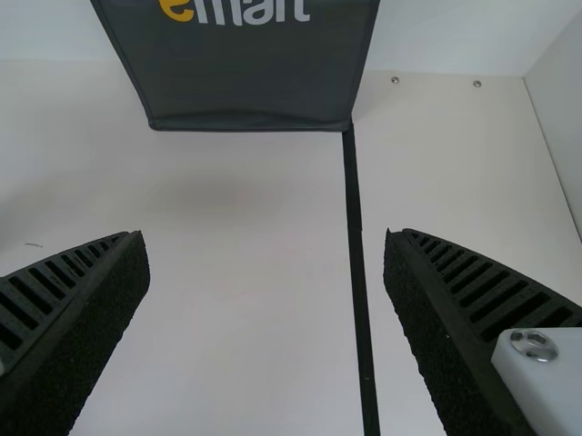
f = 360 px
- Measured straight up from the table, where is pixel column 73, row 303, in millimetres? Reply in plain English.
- Its height is 351 millimeters.
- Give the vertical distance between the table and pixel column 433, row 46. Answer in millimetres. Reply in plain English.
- It's 51 millimeters up.
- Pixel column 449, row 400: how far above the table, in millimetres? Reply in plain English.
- Its height is 352 millimeters.
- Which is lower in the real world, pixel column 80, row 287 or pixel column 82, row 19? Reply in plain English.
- It's pixel column 82, row 19.
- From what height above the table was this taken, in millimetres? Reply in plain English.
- It's 432 millimeters up.
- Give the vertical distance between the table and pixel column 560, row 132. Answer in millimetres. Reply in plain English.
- It's 28 millimeters up.
